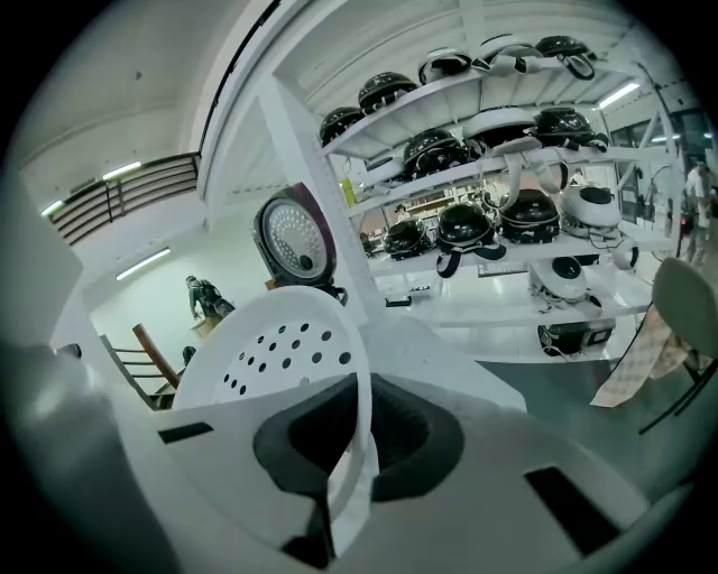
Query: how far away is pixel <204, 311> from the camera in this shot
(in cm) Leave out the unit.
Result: 250
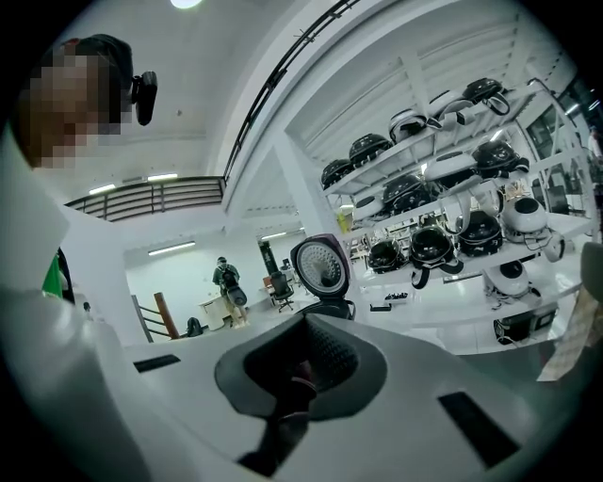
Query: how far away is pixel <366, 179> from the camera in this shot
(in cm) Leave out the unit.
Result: 122
